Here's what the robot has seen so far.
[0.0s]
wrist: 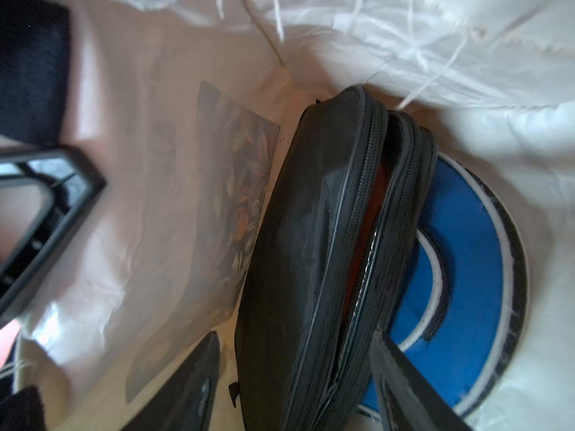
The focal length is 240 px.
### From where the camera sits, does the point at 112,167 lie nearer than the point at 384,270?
yes

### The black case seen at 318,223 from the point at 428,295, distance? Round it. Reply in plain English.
Roughly 8cm.

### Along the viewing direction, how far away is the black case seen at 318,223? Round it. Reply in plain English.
Maybe 15cm.

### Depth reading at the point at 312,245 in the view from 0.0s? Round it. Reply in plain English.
Roughly 16cm from the viewpoint.

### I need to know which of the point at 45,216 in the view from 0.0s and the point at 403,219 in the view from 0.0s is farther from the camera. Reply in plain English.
The point at 403,219 in the view from 0.0s, by depth.

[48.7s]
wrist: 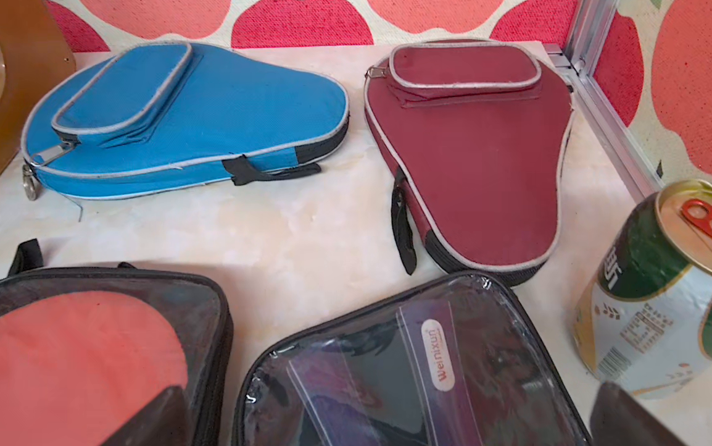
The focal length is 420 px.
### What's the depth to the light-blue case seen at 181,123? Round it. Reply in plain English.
Maybe 36cm.

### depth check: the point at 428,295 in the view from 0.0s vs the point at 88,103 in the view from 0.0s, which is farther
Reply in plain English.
The more distant is the point at 428,295 in the view from 0.0s.

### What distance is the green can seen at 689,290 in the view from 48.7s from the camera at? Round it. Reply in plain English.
17cm from the camera.

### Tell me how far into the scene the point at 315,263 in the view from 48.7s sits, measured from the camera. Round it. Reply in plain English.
It's roughly 31cm from the lens.

